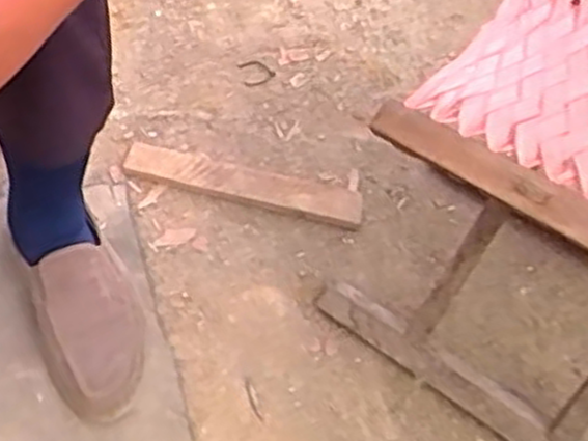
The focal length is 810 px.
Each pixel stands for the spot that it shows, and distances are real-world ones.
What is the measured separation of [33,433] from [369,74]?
554mm

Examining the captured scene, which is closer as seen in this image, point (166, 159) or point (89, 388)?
point (89, 388)

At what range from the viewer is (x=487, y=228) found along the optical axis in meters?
0.75

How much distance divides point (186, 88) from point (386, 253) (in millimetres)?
297

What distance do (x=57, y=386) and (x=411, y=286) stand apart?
0.35 meters

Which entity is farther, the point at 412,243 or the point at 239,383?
the point at 412,243

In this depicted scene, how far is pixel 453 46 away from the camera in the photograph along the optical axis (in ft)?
3.36

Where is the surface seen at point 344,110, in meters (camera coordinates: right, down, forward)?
(0.055, -0.129, 0.963)

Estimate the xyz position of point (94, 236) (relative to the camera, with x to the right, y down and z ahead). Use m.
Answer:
(-0.192, 0.016, 0.773)

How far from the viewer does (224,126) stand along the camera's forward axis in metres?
0.93

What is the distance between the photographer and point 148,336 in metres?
0.78

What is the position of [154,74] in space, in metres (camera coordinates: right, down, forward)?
(-0.169, -0.176, 0.961)

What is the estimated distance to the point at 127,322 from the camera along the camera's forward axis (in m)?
0.76

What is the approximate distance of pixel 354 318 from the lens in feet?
2.63

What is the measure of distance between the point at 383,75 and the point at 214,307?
1.186ft

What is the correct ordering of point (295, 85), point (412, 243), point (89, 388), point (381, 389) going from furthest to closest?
point (295, 85) → point (412, 243) → point (381, 389) → point (89, 388)

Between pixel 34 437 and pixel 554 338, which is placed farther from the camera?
pixel 554 338

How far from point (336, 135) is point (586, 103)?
0.36m

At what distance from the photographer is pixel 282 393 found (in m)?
0.77

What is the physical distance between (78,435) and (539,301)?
45.9 cm

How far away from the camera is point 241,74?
3.203 ft

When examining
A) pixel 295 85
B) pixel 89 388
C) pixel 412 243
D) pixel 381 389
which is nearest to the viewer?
pixel 89 388

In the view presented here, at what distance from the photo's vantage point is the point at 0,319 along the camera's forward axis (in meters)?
0.76
